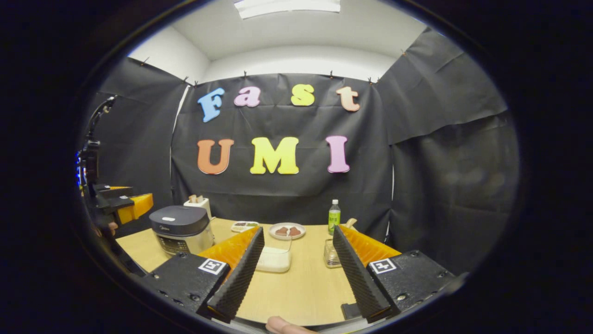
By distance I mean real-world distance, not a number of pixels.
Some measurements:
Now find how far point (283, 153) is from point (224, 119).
about 60.5 cm
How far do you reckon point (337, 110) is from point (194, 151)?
about 124.6 cm
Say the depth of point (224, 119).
about 106.4 cm
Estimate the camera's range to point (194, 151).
about 97.9 cm
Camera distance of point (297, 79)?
about 117.6 cm
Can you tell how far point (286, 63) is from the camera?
about 122.9 cm
